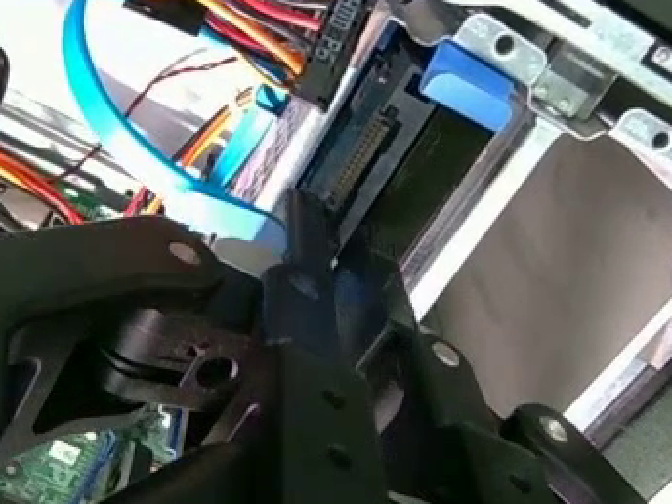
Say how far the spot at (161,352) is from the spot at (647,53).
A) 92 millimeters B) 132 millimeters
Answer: A) 92 millimeters
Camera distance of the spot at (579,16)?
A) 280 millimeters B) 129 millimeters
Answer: B) 129 millimeters
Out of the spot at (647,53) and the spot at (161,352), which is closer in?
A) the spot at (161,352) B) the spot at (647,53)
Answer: A) the spot at (161,352)
